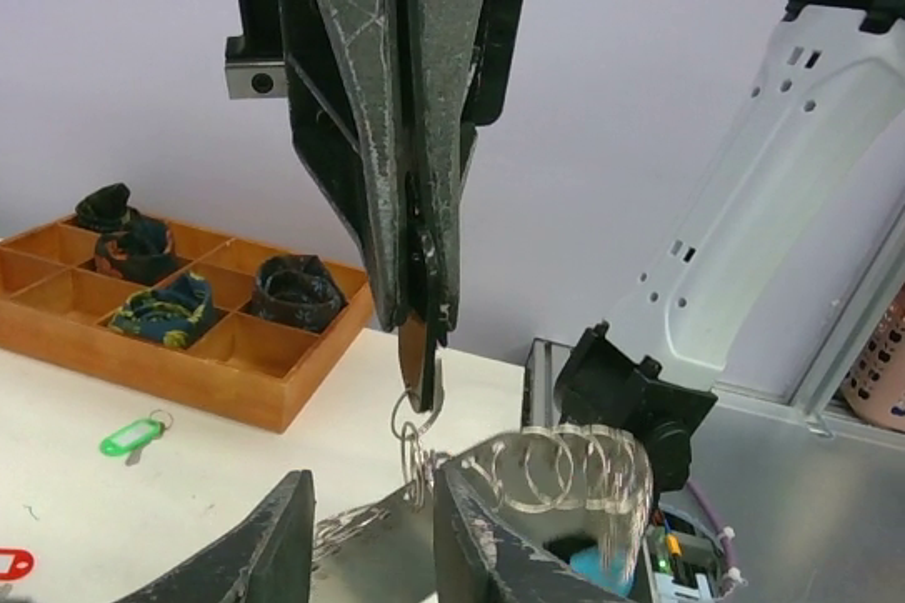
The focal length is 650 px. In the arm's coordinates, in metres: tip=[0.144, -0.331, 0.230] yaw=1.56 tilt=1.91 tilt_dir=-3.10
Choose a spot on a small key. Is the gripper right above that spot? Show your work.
Small key: pixel (417, 372)
Where the gripper would land: below the picture
Gap right in the picture ≈ 0.007 m
Gap up in the picture ≈ 0.009 m
Picture right, in the arm's axes = (cos(yaw), sin(yaw)) = (cos(1.56), sin(1.56)) = (0.011, 1.000)
Picture up, in the arm's axes = (-sin(yaw), cos(yaw)) = (-1.000, 0.011)
Move = gap right · picture right + gap up · picture up = 0.007 · (0.011, 1.000) + 0.009 · (-1.000, 0.011) = (-0.009, 0.007) m
Goal = tip + move = (0.144, -0.331) + (-0.009, 0.007) = (0.135, -0.324) m
Length of the move = √((-0.009)² + 0.007²) = 0.011 m
Lined up (within 0.02 m)? 0.011 < 0.02, so yes
